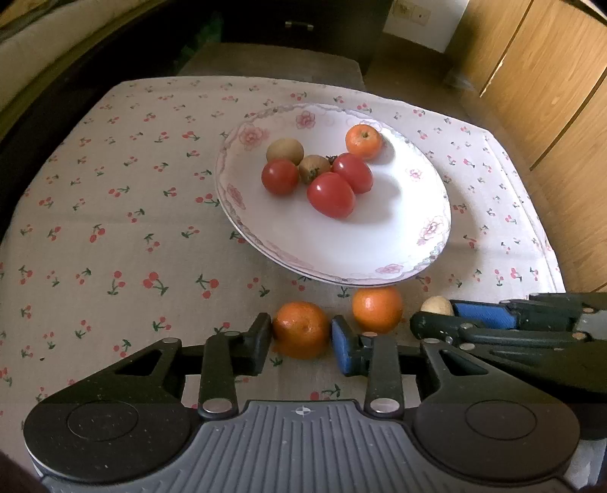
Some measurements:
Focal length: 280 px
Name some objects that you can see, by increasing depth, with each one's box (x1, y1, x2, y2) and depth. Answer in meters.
1. red tomato: [307, 172, 355, 219], 0.196 m
2. red tomato: [261, 159, 299, 196], 0.199 m
3. red tomato: [333, 153, 373, 194], 0.212 m
4. white floral plate: [215, 104, 451, 286], 0.220 m
5. red tomato: [345, 124, 383, 160], 0.233 m

